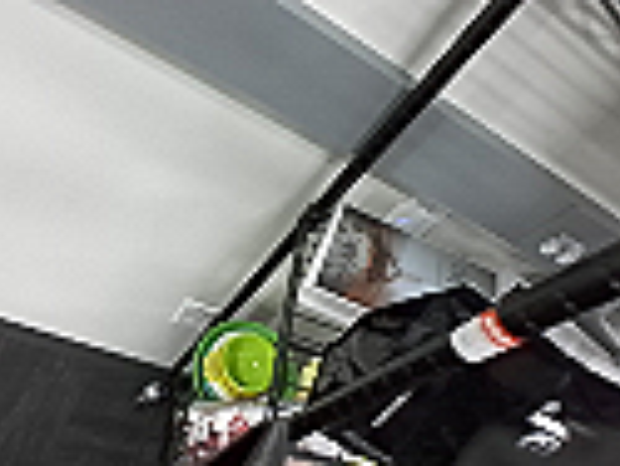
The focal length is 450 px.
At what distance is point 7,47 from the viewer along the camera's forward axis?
0.582 meters

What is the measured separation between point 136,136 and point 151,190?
0.097 meters

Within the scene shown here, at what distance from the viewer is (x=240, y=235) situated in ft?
2.490

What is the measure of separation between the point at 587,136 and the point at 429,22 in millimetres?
267

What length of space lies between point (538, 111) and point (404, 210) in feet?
0.746

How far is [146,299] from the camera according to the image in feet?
3.024

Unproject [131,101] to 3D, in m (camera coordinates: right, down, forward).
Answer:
(-0.236, -0.175, 0.613)

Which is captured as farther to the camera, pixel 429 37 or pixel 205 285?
pixel 205 285

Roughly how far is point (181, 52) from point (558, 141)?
1.608 feet

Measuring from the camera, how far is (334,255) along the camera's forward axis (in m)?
0.555

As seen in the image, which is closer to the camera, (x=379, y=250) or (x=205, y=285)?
(x=379, y=250)

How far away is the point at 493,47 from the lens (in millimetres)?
504

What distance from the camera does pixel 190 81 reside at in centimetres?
58.1

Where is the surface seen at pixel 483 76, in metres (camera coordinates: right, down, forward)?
(0.211, -0.190, 0.530)

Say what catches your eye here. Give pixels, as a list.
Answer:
- green-lidded jar (240, 364)

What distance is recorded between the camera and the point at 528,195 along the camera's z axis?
0.615m

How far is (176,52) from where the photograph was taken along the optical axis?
53.4cm
